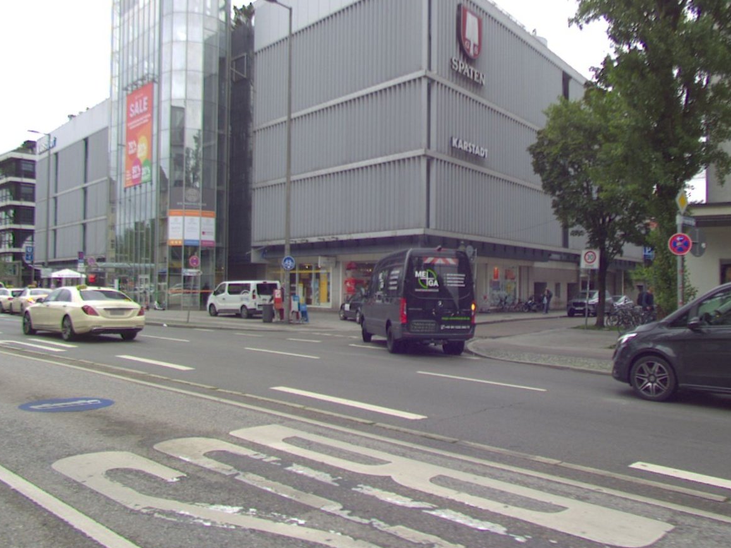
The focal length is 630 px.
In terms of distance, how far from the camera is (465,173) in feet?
115

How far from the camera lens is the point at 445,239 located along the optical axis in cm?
3310

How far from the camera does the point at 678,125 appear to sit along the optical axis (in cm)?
1815

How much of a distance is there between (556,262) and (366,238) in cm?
1917

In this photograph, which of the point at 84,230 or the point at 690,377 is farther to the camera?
the point at 84,230

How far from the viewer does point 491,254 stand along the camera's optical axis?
39.1m

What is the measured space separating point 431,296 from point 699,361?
6.95m

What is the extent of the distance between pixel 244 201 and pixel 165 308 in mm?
9531

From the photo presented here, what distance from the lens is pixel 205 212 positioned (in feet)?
139

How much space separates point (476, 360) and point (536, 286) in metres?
35.4

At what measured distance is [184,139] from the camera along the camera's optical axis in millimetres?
41857

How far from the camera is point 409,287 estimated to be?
49.1 ft

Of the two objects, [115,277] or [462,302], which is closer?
[462,302]

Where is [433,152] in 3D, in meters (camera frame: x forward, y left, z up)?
(32.51, -3.53, 6.13)

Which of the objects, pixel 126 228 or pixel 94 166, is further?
pixel 94 166

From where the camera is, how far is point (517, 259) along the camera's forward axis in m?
41.9

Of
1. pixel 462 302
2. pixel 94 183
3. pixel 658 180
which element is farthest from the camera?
pixel 94 183

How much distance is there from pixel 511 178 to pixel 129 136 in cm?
2783

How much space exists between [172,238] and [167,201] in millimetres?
2375

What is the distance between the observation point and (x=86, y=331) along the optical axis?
16.8 metres

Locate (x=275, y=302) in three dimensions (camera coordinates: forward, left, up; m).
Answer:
(29.74, 4.17, -1.26)

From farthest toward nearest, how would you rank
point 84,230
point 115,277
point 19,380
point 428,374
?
point 84,230 → point 115,277 → point 428,374 → point 19,380

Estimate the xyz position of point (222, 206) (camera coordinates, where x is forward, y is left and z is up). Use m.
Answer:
(43.53, 9.70, 4.46)
